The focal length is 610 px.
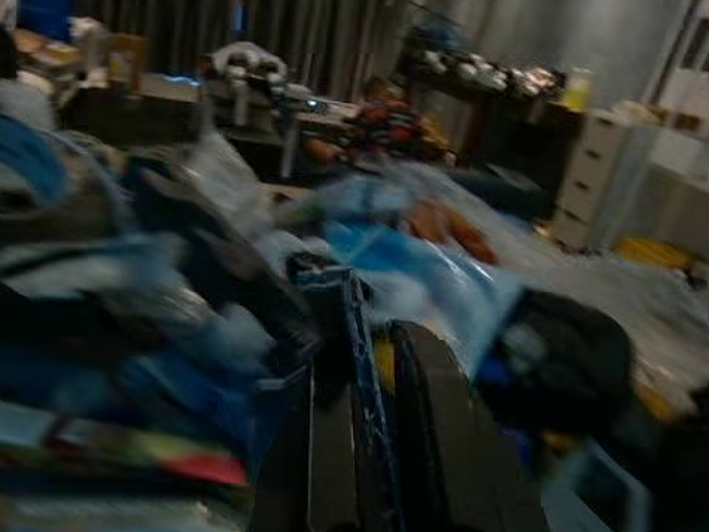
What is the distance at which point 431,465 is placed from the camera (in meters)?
0.073

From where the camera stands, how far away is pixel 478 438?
0.078m

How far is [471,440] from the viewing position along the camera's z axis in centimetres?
7.7

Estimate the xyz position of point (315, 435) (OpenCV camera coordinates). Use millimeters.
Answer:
(-5, 22, 78)

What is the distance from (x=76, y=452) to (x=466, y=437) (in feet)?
0.806

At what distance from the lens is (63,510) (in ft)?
0.837

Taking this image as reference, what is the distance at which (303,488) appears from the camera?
2.80 inches

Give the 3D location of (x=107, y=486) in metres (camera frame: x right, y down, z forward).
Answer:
(-0.111, 0.099, 0.269)

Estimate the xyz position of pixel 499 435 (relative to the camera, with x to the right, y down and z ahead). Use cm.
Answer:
(1.9, 2.2, 8.0)

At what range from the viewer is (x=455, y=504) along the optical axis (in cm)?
6.8

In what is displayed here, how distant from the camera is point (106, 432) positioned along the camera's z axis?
0.902ft

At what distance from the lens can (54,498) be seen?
0.852 ft

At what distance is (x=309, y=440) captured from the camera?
0.255ft
